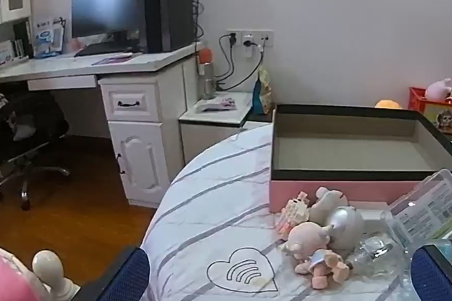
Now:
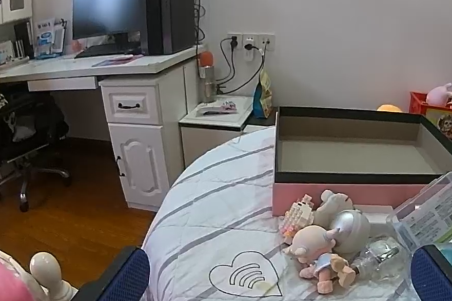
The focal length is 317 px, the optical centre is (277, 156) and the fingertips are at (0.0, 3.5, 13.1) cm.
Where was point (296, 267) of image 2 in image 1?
[291, 263]
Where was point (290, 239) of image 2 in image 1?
[286, 236]
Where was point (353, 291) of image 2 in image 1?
[347, 286]
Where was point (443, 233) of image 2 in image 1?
[436, 229]
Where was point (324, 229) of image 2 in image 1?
[319, 226]
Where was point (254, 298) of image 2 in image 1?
[251, 293]
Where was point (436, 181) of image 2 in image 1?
[430, 178]
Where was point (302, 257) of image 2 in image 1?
[298, 253]
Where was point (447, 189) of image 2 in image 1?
[440, 186]
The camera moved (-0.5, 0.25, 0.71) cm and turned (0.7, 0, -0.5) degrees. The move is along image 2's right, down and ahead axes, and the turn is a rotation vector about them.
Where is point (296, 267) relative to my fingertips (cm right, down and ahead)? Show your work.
In image 1: (291, 263)
Lens distortion: small
Without the rotation = (291, 263) rotated by (-0.7, 0, 0.5) degrees = (290, 267)
Disparity in x = 290 − 296 = -6 px, too small to triangulate
Depth by eye ≈ 29.9 cm
Right of the camera ≈ 1.9 cm
Down from the camera ≈ 11.0 cm
Offset = (right, down, depth) − fingertips = (1.9, 11.0, 29.9) − (0.0, 3.5, 13.1) = (1.9, 7.5, 16.8) cm
If I closed now, would that point be between the fingertips? no
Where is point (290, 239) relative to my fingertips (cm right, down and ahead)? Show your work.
In image 1: (286, 236)
Lens distortion: small
Without the rotation = (286, 236) rotated by (-0.7, 0, 0.5) degrees = (285, 240)
Disparity in x = 285 − 290 = -5 px, too small to triangulate
Depth by eye ≈ 32.7 cm
Right of the camera ≈ 1.4 cm
Down from the camera ≈ 8.8 cm
Offset = (right, down, depth) − fingertips = (1.4, 8.8, 32.7) − (0.0, 3.5, 13.1) = (1.4, 5.3, 19.6) cm
If I closed now, would that point be between the fingertips? no
